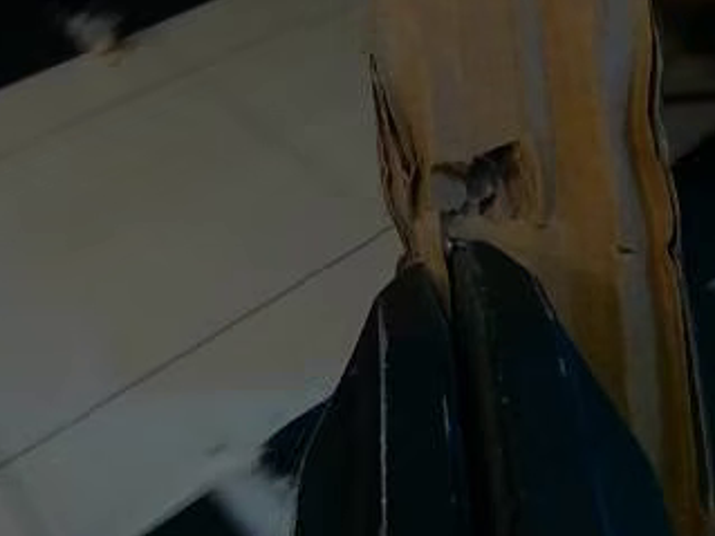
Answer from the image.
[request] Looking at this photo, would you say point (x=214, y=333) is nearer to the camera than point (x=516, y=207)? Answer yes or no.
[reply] no
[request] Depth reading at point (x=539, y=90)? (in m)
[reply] about 0.122 m
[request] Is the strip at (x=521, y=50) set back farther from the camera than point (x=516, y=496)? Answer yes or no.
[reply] yes
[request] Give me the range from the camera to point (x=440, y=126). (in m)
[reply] about 0.124 m
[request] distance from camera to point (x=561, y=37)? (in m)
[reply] about 0.124 m
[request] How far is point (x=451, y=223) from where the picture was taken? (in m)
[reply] about 0.121 m
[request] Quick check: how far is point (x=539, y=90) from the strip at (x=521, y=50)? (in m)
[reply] about 0.007 m
